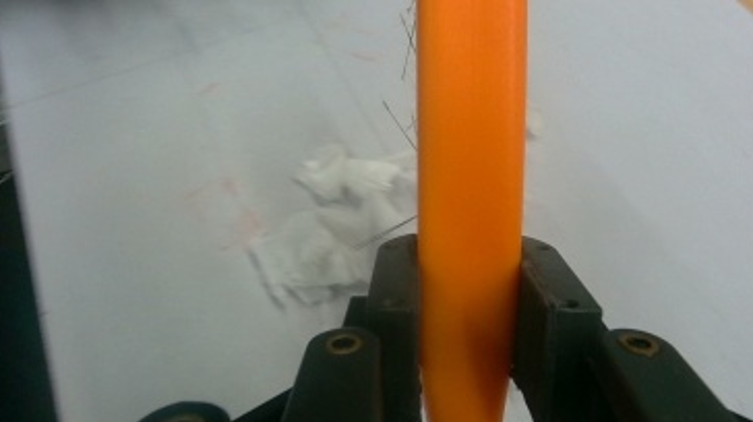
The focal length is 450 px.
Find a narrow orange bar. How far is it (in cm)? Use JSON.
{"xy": [470, 29], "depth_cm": 8.2}
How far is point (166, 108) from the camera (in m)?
0.281
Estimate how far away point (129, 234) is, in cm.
24.4
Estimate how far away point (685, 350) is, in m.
0.223
